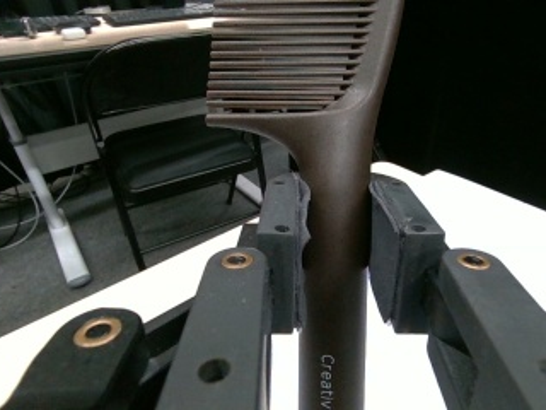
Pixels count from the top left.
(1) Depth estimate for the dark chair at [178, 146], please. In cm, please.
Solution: 114.1 cm
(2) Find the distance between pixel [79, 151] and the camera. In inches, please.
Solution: 56.5 in
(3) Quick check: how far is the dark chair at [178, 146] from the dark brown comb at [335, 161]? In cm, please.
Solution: 109.8 cm
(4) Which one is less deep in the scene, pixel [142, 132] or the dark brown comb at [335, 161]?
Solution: The dark brown comb at [335, 161]
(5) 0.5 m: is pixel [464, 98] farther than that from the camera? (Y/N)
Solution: Y
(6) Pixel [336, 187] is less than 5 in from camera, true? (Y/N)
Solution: Y
